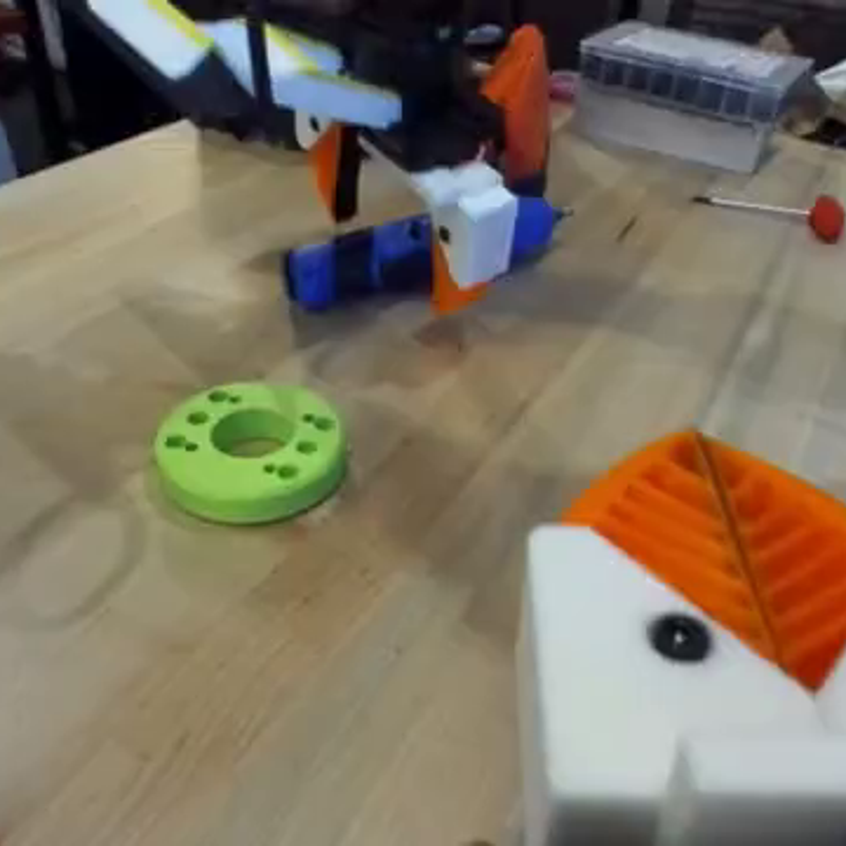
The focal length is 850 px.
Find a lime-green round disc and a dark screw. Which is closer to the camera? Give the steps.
Lime-green round disc: at (252, 447), depth ≈ 42.9 cm
Dark screw: at (675, 633), depth ≈ 11.6 cm
Comparison: 11.6 < 42.9
Closer: dark screw
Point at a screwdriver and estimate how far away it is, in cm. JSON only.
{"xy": [828, 215], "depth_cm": 70.5}
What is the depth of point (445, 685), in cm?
33.3
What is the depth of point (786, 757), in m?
0.088
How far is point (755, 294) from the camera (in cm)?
61.8
